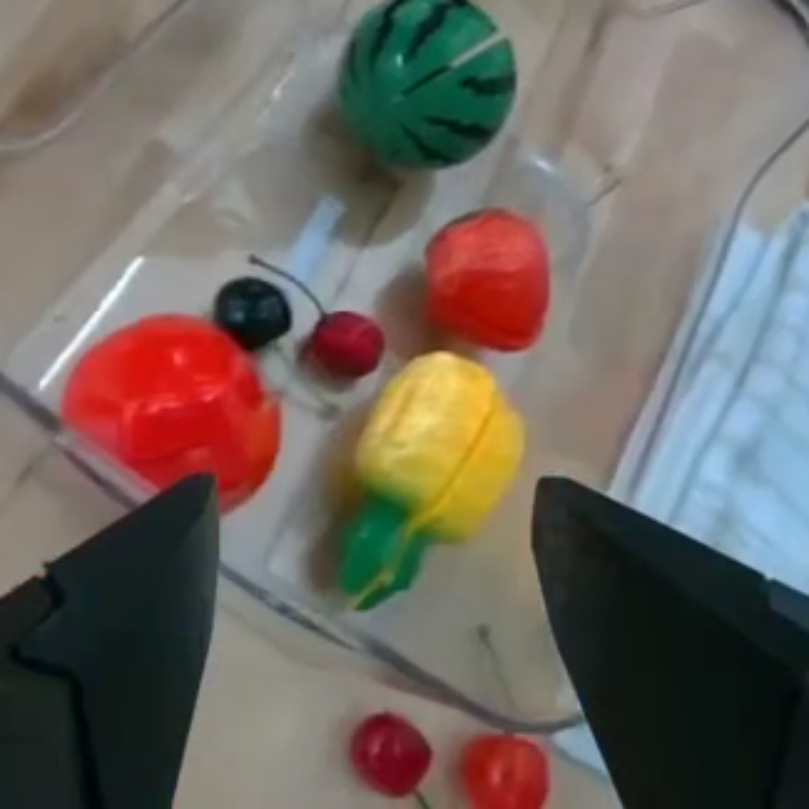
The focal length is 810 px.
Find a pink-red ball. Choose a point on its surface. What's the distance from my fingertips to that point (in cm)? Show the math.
Where the fingertips would meet: at (380, 509), depth ≈ 11.0 cm
Pink-red ball: at (168, 402), depth ≈ 19.7 cm
Forward = object depth - fingertip depth = 19.7 - 11.0 = 8.7 cm
Right of the fingertips ≈ -4.4 cm
Down from the fingertips ≈ -1.1 cm
Distance = sqrt(forward^2 + right^2 + down^2) = sqrt(8.7^2 + (-4.4)^2 + (-1.1)^2) = 9.8 cm
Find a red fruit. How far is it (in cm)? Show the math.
Pixel: (489, 280)
Edge pixels: (489, 210), (489, 349)
Apparent size = 349 - 210 = 139 px
Actual size ≈ 4.7 cm
Depth = focal length * actual size / apparent size = 810 * 4.7 / 139 = 27.4 cm
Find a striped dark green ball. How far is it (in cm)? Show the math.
Pixel: (429, 78)
Edge pixels: (339, 80), (516, 80)
Apparent size = 516 - 339 = 177 px
Actual size ≈ 6.2 cm
Depth = focal length * actual size / apparent size = 810 * 6.2 / 177 = 28.4 cm
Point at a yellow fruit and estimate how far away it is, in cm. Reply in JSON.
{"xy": [431, 441], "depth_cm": 23.5}
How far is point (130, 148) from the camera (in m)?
0.284
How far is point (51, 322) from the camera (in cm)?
25.4
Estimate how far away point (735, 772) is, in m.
0.065
